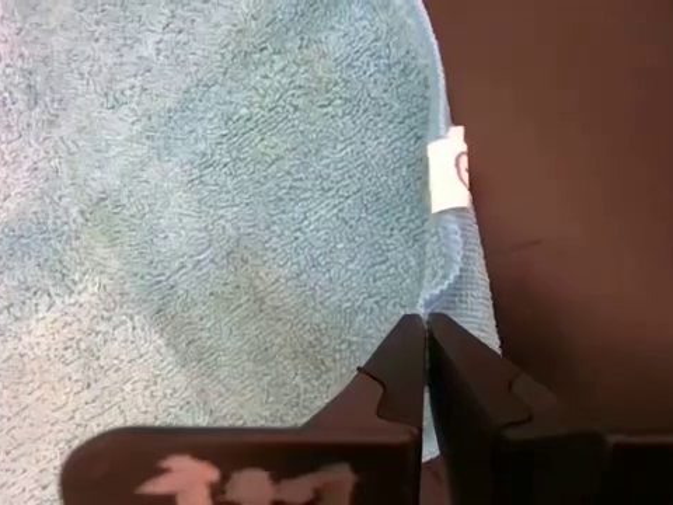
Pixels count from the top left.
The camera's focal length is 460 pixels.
The photo places the cloth located at (181, 197) at a depth of 17.4 cm.
The depth at the surface at (324, 387) is 14.8 cm.
The distance of the surface at (234, 236) from the surface at (48, 73) is about 11.8 cm.
Measured from the camera, the surface at (400, 404) is 6.2 cm away.
Measured point to point, the cloth located at (181, 197) and the surface at (147, 159) are 2.2 cm apart.
